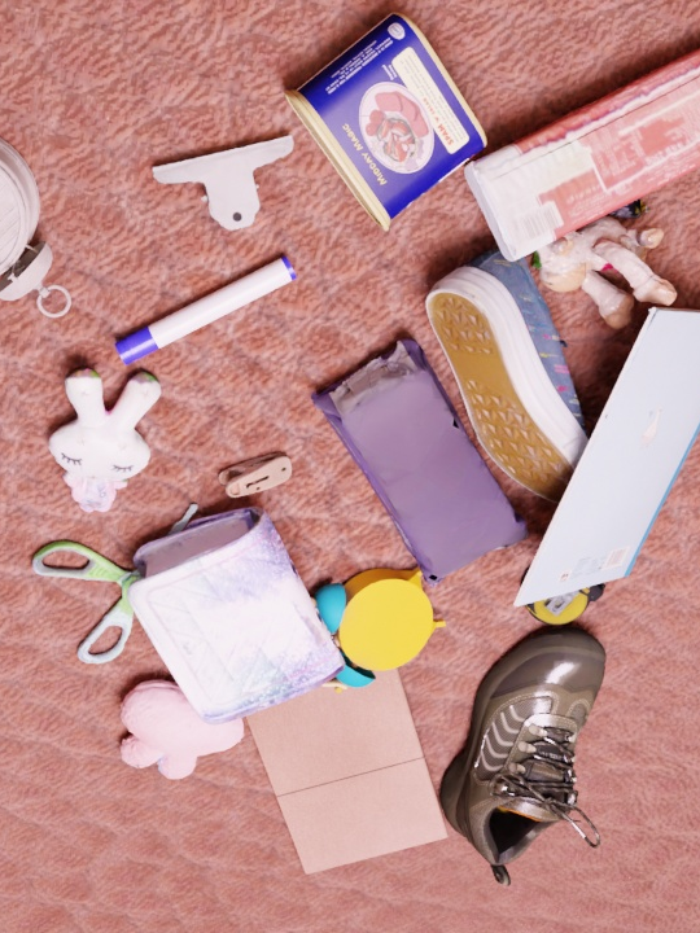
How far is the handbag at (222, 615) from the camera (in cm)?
95.6
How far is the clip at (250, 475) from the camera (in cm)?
94.1
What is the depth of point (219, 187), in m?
0.82
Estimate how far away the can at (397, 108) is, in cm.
82.0
